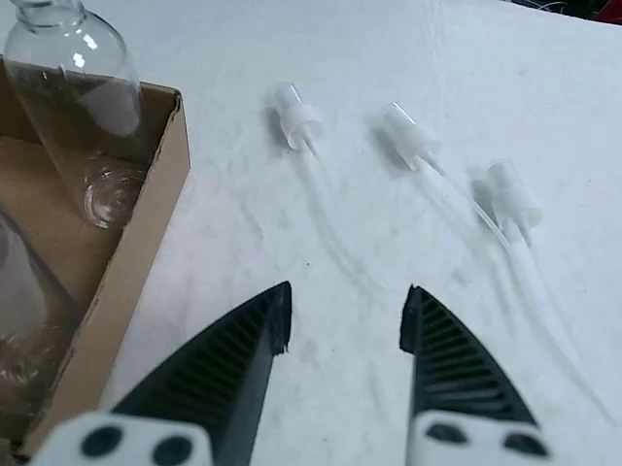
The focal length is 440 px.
[request] I want to know how far the spot at pixel (x=606, y=106) is from the camera. Report lengths in cm.
[reply] About 33.3 cm from the camera.
[request] Which sits further from the lens, the spot at pixel (x=502, y=70) or the spot at pixel (x=129, y=197)?
[reply] It's the spot at pixel (x=502, y=70).
[request] Camera distance of the spot at pixel (x=60, y=65) in cm?
[reply] 14.3 cm.
[request] For this image, is the camera closer to the spot at pixel (x=350, y=423) or not, when compared with the spot at pixel (x=583, y=229)? Reply YES or NO.
[reply] YES
[request] From this vantage point, how far off is the spot at pixel (x=528, y=438) in cm?
[reply] About 7.5 cm from the camera.
[request] Now find how far the spot at pixel (x=60, y=65) is from the spot at pixel (x=606, y=106). Report lengths in cm.
[reply] Somewhere around 36.0 cm.
[request] What's the 3D distance the spot at pixel (x=583, y=229) to the spot at pixel (x=528, y=438) in cm?
[reply] Close to 22.8 cm.
